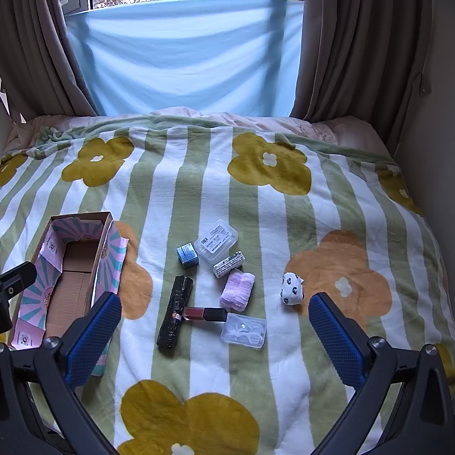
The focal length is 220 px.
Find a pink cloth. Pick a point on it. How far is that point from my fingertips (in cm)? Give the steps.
Where the fingertips would meet: at (215, 290), depth ≈ 12.9 cm
Pink cloth: at (238, 290), depth ≈ 41.2 cm
Ahead = object depth − fingertip depth = 41.2 − 12.9 = 28.3 cm
Right of the fingertips ≈ 4.7 cm
Down from the fingertips ≈ 8.1 cm
Total distance = √(ahead² + right² + down²) = √(28.3² + 4.7² + 8.1²) = 29.8 cm
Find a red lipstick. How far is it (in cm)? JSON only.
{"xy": [205, 314], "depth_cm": 38.2}
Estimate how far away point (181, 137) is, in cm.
68.4
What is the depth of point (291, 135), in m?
0.690
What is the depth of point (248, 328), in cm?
38.5
